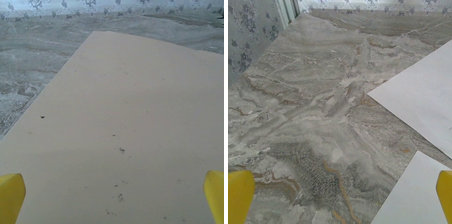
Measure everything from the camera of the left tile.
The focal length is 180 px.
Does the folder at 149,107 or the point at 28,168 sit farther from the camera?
folder at 149,107
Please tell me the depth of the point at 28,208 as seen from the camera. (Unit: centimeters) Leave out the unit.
13.1
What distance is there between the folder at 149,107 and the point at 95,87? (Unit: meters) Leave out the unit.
0.067
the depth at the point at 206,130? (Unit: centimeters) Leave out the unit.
18.8
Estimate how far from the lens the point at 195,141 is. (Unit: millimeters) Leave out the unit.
177
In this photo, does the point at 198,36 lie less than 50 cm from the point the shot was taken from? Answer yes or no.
Yes.
